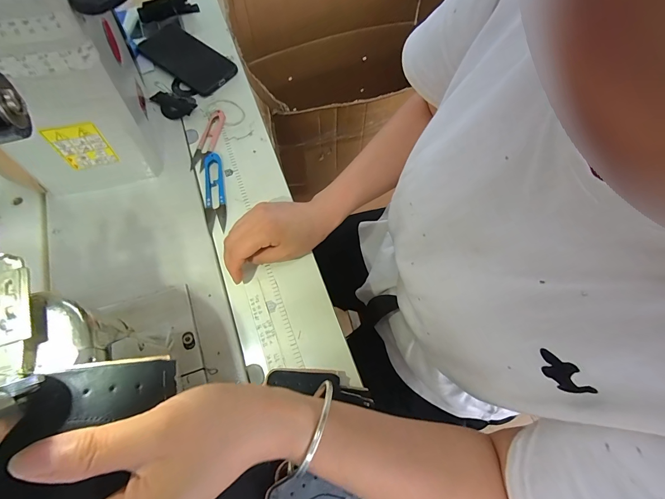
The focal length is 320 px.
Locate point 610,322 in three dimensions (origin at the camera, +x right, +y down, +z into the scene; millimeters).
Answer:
(142, 37, 164)

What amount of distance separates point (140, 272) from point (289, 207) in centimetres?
19.2

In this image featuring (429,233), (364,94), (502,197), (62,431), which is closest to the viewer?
(62,431)

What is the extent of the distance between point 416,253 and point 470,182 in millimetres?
84

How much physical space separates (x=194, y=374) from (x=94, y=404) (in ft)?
0.55

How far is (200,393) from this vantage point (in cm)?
17.9

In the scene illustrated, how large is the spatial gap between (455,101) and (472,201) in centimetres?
8.4

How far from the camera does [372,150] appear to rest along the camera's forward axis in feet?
1.35

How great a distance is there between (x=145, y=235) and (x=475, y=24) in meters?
0.41

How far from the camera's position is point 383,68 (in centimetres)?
125.0

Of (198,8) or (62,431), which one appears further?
(198,8)

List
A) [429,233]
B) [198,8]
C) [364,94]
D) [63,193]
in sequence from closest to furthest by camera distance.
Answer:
[429,233] → [63,193] → [198,8] → [364,94]

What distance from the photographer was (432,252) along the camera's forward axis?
0.946 ft

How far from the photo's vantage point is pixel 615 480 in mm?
160

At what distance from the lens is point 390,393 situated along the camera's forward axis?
0.48 meters

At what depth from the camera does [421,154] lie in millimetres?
295

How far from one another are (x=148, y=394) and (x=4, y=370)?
71mm

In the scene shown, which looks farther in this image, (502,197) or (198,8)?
(198,8)

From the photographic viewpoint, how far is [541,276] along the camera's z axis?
0.20m

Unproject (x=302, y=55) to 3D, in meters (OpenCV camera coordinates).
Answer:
(-0.105, -0.677, 1.108)

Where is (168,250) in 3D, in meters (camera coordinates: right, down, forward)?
(-0.201, 0.002, 0.389)

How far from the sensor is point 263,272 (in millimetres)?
387

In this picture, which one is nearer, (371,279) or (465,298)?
(465,298)
